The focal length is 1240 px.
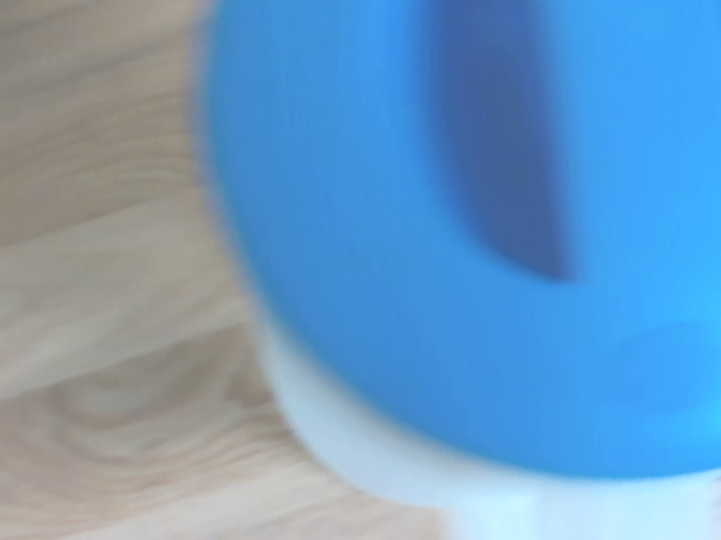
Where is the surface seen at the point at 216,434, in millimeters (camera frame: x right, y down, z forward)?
(-48, 55, 414)

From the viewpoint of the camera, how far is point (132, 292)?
423 millimetres

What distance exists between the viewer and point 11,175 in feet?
1.41

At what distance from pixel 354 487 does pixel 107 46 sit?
178 mm

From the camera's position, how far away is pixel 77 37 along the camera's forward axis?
17.42 inches

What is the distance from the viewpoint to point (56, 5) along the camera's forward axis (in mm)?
444

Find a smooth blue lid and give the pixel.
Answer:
(574, 136)

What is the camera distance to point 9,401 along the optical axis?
412 mm

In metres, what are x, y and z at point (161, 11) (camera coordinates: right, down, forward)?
(-0.071, -0.093, 0.447)

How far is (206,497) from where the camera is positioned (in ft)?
1.34

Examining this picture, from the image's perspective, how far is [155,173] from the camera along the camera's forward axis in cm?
43.3

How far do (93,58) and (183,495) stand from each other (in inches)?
6.22

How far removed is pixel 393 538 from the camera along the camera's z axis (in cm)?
41.1

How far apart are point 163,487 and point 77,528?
0.03 m

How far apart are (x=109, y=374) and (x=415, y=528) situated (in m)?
0.12
